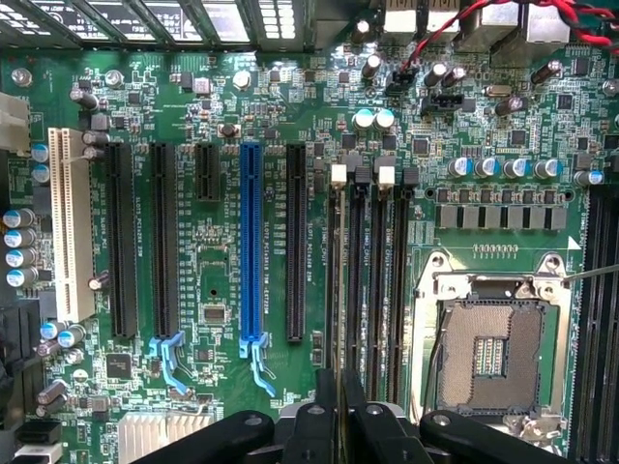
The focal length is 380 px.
Operator: how far is it the end clips seen at column 337, row 175 to the CPU socket seen at column 489, row 359
1. 119 millimetres
2. 73 millimetres
Robot: 1
Operator: Let me know the depth of the end clips seen at column 337, row 175.
1. 258 millimetres
2. 161 millimetres
Robot: 2
Operator: What's the depth of the CPU socket seen at column 489, row 359 in this frame?
1. 63 millimetres
2. 323 millimetres
3. 187 millimetres
4. 108 millimetres
Robot: 3
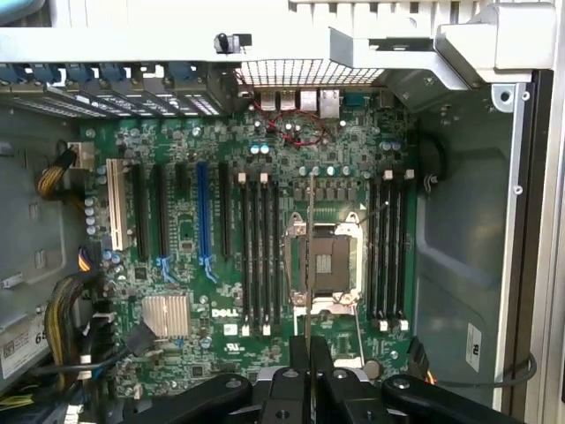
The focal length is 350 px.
Operator: how far is it the spot at column 467, row 48 to the processor socket seen at column 328, row 261
1. 219 millimetres
2. 125 millimetres
Robot: 1
Operator: Let me know the depth of the processor socket seen at column 328, row 261.
1. 1205 millimetres
2. 647 millimetres
3. 348 millimetres
4. 187 millimetres
Robot: 3
Operator: What's the depth of the spot at column 344, row 199 in this frame?
1. 340 millimetres
2. 73 millimetres
3. 122 millimetres
4. 203 millimetres
Robot: 1
